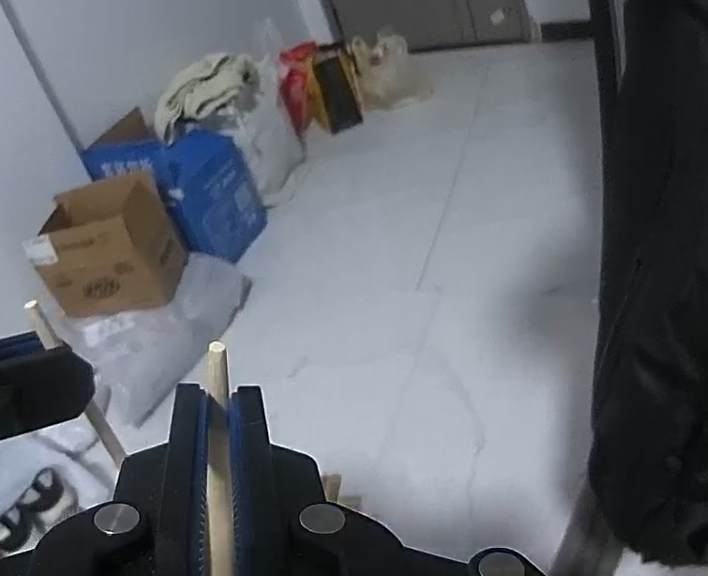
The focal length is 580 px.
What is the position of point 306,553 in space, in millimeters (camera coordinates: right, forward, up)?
(-5, 79, -39)

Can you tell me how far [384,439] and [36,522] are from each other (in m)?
0.614

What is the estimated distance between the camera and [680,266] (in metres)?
0.238

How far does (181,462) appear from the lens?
0.296 ft

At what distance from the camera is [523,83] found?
1799 mm

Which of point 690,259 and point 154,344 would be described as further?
point 154,344

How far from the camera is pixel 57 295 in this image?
108.9cm

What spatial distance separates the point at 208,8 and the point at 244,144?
0.638m

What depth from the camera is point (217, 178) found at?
1288 millimetres

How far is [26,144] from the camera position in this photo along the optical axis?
107.7 centimetres

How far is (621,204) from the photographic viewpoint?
0.385 meters

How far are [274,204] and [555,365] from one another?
90.9 centimetres

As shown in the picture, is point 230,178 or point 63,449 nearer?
point 63,449

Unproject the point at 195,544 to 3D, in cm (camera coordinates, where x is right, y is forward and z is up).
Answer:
(-2.1, 7.5, -3.7)

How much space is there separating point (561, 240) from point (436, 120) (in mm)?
718

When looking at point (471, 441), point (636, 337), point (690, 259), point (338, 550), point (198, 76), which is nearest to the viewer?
point (338, 550)

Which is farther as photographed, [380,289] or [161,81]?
[161,81]

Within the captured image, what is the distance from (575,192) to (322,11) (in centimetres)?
149.3

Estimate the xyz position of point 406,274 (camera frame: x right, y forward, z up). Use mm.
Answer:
(111, 1215, 28)

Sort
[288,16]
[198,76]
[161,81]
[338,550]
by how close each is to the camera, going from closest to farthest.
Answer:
[338,550] < [198,76] < [161,81] < [288,16]

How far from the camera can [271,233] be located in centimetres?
145.2

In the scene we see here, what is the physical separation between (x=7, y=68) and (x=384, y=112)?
3.956 feet

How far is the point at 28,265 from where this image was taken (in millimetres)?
1100
